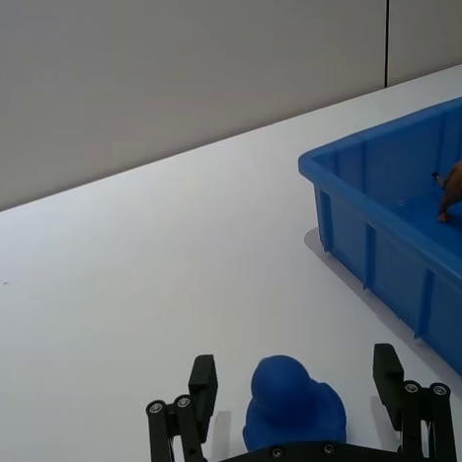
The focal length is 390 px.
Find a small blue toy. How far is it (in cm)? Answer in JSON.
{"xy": [294, 409], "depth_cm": 15.3}
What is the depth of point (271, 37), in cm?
45.7
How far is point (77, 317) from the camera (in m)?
0.257
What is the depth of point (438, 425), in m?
0.122
